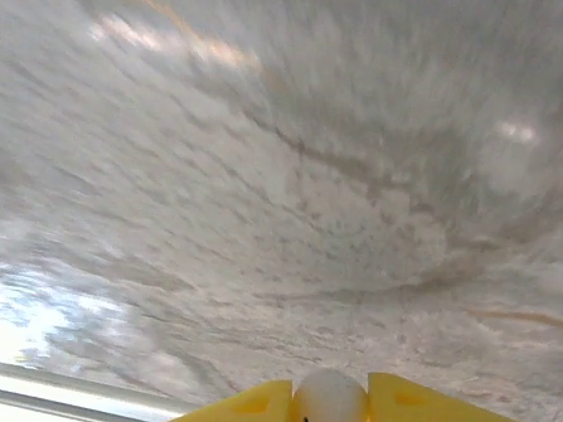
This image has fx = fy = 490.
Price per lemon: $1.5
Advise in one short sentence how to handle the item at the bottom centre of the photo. Grip it gently and evenly from both sides so it doesn't slip out.
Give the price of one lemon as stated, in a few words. $1.5
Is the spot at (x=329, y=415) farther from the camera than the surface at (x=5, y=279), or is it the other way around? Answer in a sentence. I think the surface at (x=5, y=279).
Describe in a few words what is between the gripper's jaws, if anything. A rounded white object
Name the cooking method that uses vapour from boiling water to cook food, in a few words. Steaming
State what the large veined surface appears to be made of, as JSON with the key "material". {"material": "marble or similar polished stone"}
